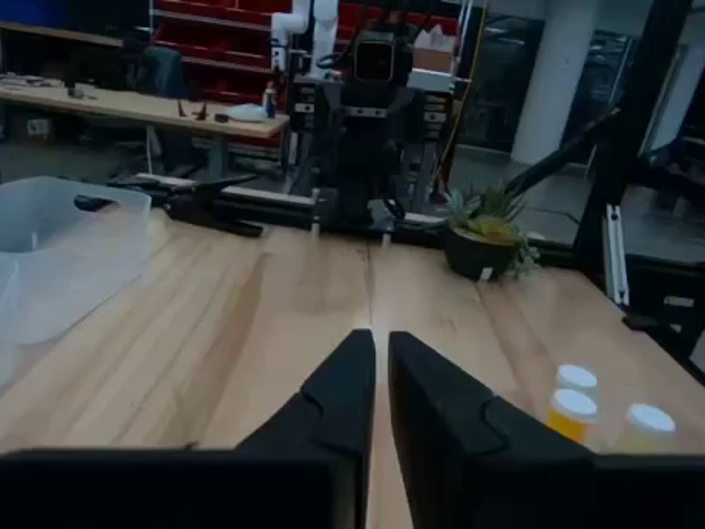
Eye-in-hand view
1. Looking at this photo, is the point at (227, 382) or the point at (400, 262) farther from where the picture was taken? Reply in plain English.
I'd go with the point at (400, 262).
2. What's the spatial distance between the point at (508, 488) and the point at (227, 382)? Reply in plain English.
Roughly 354 mm in a straight line.
3. what is distance of the point at (17, 89) to the camera
Reply in plain English.
2067 mm, roughly.
